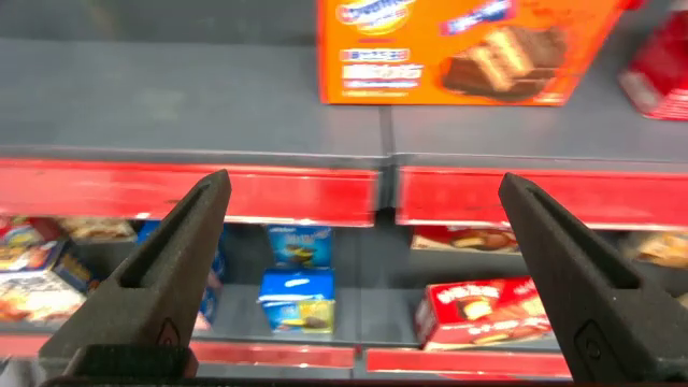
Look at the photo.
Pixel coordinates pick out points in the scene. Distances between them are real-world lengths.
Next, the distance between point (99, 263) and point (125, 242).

The distance of point (99, 263) from point (125, 242) is about 0.053 metres.

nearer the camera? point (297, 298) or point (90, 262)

Weighing point (297, 298) against point (90, 262) for camera distance, the nearer is point (297, 298).

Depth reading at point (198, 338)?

Point (198, 338) lies at roughly 0.558 metres from the camera.

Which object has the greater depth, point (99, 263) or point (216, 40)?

In this photo, of point (99, 263) and point (216, 40), the more distant one is point (99, 263).

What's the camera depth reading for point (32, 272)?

Relative to the camera, point (32, 272) sits at a depth of 0.466 metres.

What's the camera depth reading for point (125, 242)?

The estimated depth of point (125, 242) from the camera is 0.648 metres.

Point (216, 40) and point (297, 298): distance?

As the crow flies, point (216, 40) to point (297, 298) is 0.326 metres.

